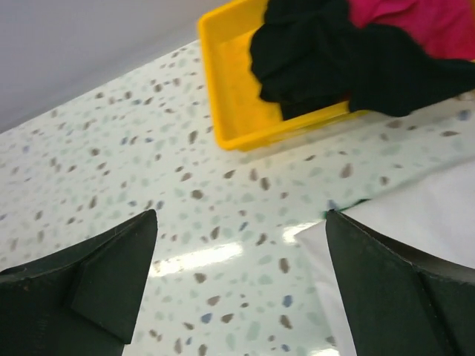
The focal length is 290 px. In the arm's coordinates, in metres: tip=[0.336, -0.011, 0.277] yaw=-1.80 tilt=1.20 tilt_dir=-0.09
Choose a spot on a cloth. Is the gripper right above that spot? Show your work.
Cloth: at (312, 58)
Going straight down, the gripper lands at: (312, 251)
Offset right in the image ≈ 0.034 m
Offset up in the image ≈ 0.185 m
Image right, in the arm's axes = (cos(yaw), sin(yaw)) = (cos(-1.80), sin(-1.80)) = (-0.227, -0.974)
Image up, in the arm's axes = (-sin(yaw), cos(yaw)) = (0.974, -0.227)
Move = offset right * image right + offset up * image up = 0.034 * (-0.227, -0.974) + 0.185 * (0.974, -0.227) = (0.172, -0.075) m
New position = tip + move = (0.336, -0.011) + (0.172, -0.075) = (0.508, -0.086) m
Length of the move = sqrt(0.172^2 + (-0.075)^2) = 0.188 m
Lined up (within 0.02 m)? 0.188 >= 0.02, so no
